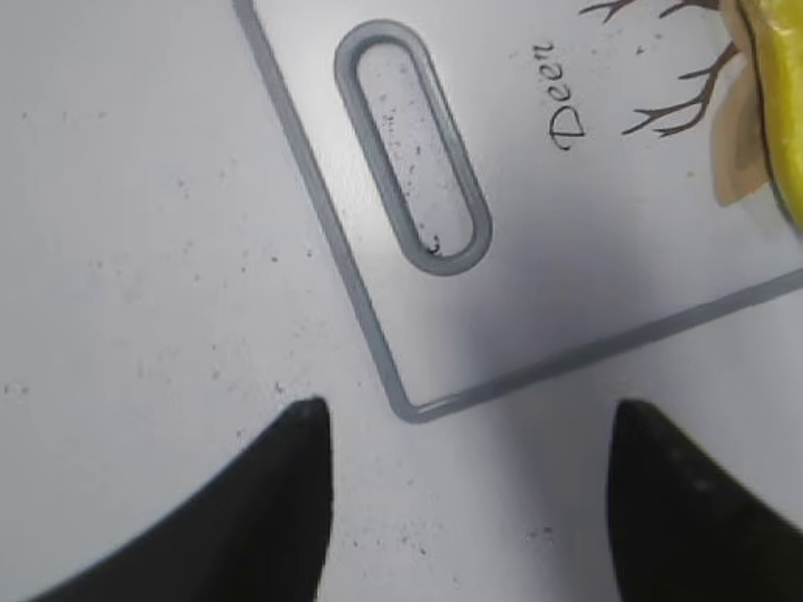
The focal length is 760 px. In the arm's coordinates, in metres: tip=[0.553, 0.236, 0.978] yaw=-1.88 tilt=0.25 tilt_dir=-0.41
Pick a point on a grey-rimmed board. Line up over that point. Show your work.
Grey-rimmed board: pixel (603, 251)
Spot straight below the gripper: (452, 282)
Offset right in the picture: about 0.064 m
Offset up in the picture: about 0.014 m
Picture right, in the arm's axes = (cos(yaw), sin(yaw)) = (cos(-1.88), sin(-1.88)) = (-0.304, -0.953)
Picture up, in the arm's axes = (-sin(yaw), cos(yaw)) = (0.953, -0.304)
Move = offset right * picture right + offset up * picture up = 0.064 * (-0.304, -0.953) + 0.014 * (0.953, -0.304) = (-0.006, -0.065) m
Goal = tip + move = (0.553, 0.236) + (-0.006, -0.065) = (0.547, 0.171) m
Length of the move = sqrt((-0.006)^2 + (-0.065)^2) = 0.065 m
Lined up to begin with (within 0.02 m)? 0.065 >= 0.02, so no
